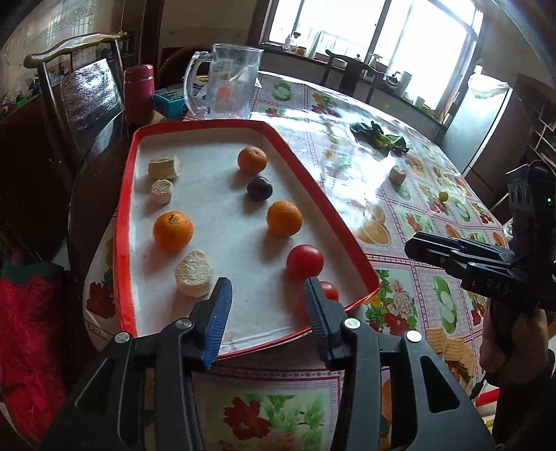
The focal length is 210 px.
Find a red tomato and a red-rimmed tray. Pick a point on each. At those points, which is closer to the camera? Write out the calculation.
Red tomato: at (305, 260), depth ≈ 17.0 cm
Red-rimmed tray: at (232, 233), depth ≈ 20.3 cm
Depths: 17.0 < 20.3
Closer to the camera: red tomato
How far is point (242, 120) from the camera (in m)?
0.305
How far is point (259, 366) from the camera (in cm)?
13.4
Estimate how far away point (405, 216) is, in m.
0.296
